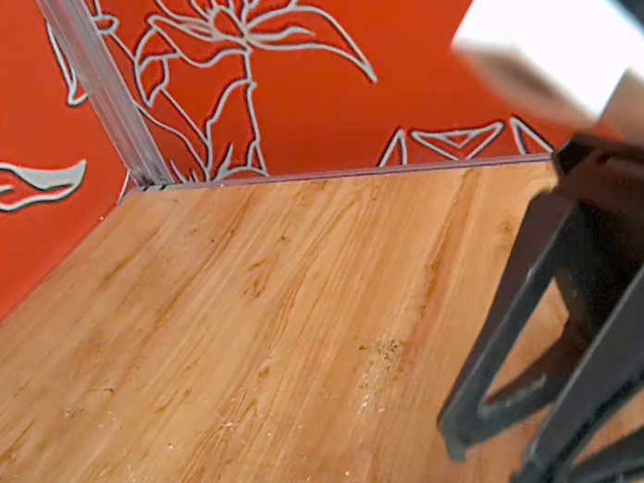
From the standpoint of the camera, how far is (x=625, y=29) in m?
0.124

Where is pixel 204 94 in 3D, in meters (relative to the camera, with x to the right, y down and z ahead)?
(-0.143, -0.176, 0.826)

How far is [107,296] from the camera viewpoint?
66.5cm

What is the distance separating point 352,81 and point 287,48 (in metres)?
0.085

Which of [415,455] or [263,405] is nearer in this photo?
[415,455]

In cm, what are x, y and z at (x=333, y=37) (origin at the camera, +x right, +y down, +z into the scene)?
(1.9, -21.9, 71.8)

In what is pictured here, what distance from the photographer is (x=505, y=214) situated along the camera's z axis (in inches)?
21.51

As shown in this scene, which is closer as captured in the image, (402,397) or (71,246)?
(402,397)

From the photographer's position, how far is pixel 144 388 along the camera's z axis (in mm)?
530

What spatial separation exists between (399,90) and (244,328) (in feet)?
1.094

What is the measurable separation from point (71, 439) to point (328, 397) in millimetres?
210

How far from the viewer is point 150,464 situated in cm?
46.2

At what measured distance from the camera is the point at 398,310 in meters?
0.497

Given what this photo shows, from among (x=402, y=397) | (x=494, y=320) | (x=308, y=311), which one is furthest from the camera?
(x=308, y=311)

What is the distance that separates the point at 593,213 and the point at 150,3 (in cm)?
70.2

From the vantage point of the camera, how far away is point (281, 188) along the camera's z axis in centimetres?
72.5

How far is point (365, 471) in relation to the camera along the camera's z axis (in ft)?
1.284

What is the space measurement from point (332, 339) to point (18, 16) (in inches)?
21.39

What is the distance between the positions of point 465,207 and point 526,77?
0.457m

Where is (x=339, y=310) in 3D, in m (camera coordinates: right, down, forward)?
(0.018, 0.054, 0.523)

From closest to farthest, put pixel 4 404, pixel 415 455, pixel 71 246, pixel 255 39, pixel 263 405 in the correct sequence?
1. pixel 415 455
2. pixel 263 405
3. pixel 4 404
4. pixel 255 39
5. pixel 71 246

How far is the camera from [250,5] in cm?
73.1

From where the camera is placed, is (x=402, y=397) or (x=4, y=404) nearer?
(x=402, y=397)
